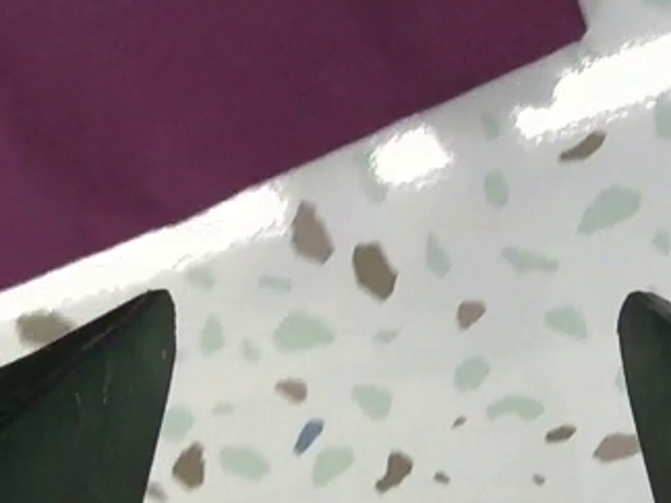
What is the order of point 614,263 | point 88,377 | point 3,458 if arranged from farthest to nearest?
point 614,263
point 88,377
point 3,458

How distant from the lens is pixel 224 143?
0.244m

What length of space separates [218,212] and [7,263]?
0.072 meters

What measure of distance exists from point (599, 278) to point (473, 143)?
61mm

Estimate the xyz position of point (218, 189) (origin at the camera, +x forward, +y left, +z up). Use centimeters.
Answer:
(25.2, 3.5, 1.9)

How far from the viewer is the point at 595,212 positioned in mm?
242

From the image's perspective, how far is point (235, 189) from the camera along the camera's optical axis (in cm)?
25.1

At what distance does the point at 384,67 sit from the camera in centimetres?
22.9

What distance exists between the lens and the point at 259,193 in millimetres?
251

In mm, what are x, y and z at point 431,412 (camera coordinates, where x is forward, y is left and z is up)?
(281, -33, -55)

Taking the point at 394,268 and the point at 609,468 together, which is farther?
the point at 609,468

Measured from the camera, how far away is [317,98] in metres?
0.235

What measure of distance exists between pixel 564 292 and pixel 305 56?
10.9cm

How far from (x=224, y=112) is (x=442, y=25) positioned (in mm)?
68

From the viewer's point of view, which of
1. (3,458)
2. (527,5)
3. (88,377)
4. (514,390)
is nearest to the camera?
(3,458)

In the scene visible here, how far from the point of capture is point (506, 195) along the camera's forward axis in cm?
24.3

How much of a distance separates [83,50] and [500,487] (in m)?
0.201

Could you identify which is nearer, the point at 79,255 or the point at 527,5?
the point at 527,5

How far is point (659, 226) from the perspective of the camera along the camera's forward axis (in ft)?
0.795

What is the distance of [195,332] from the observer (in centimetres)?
27.6

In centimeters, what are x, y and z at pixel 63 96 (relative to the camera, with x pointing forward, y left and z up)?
(24.3, 7.9, 4.6)

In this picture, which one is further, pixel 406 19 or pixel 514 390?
pixel 514 390

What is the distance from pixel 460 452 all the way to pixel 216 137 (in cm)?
13.8
